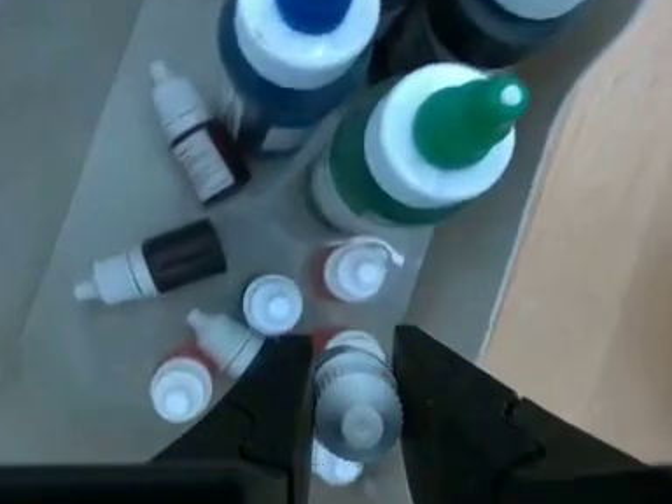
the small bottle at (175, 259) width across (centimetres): 1.6
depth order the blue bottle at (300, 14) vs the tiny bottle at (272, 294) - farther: tiny bottle
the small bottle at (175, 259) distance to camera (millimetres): 176
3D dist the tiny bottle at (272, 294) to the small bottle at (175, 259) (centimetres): 3.5
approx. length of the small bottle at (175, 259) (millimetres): 50
